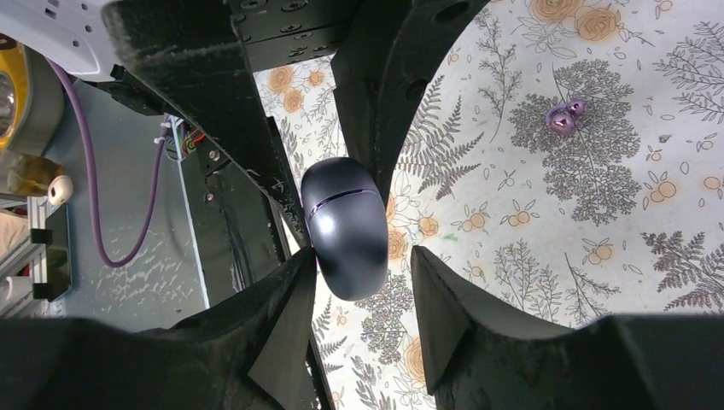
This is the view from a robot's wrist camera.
[INFO] Euclidean distance the point at (x=304, y=104) to the point at (x=61, y=134) (mm): 610
[INFO] the point at (x=59, y=245) depth (mm): 654
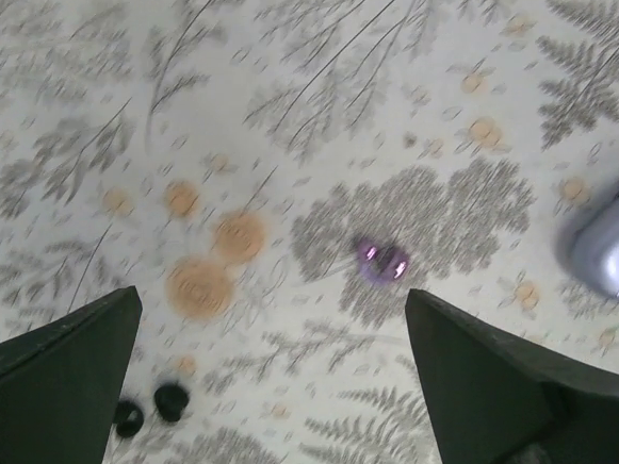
[INFO] Euclidean distance the point at (x=461, y=180) to the point at (x=558, y=239) (mm): 65
[INFO] the point at (x=9, y=250) depth (mm): 260
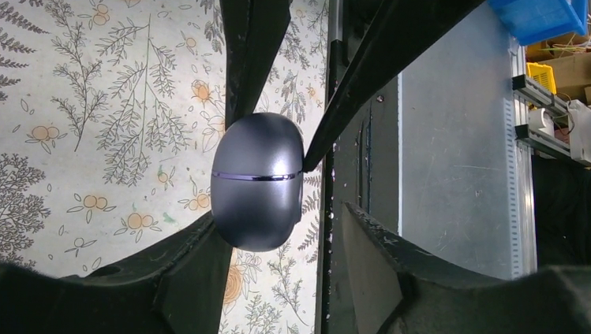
[INFO] Euclidean distance the point at (x=124, y=41) to the point at (x=551, y=87) (mm): 3260
[INFO] the point at (x=132, y=124) depth (mm): 284
